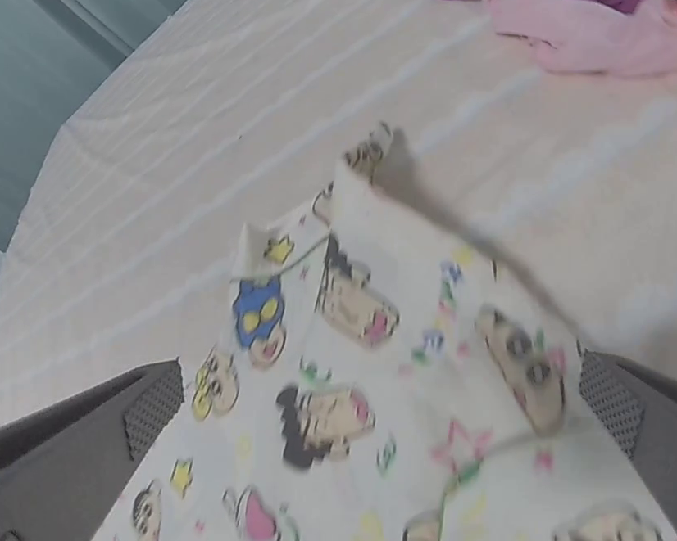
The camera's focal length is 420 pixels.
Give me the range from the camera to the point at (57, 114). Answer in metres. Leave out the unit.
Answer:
1.453
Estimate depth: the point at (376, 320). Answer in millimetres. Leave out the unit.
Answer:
204
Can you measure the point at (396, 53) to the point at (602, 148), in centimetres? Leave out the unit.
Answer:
19.3
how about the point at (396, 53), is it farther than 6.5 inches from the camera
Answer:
Yes
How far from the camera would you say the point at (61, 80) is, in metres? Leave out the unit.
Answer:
1.338
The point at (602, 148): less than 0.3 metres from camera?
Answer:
Yes
